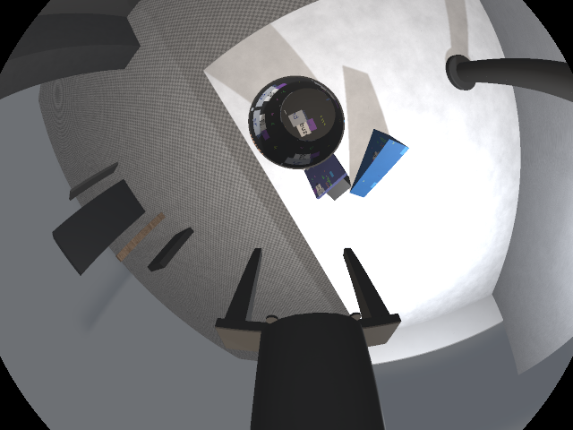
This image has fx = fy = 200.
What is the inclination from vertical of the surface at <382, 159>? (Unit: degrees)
approximately 54°

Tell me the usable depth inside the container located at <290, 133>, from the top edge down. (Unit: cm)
approximately 19.4cm

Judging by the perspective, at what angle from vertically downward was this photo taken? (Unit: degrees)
approximately 35°

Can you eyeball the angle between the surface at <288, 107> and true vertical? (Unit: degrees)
approximately 90°

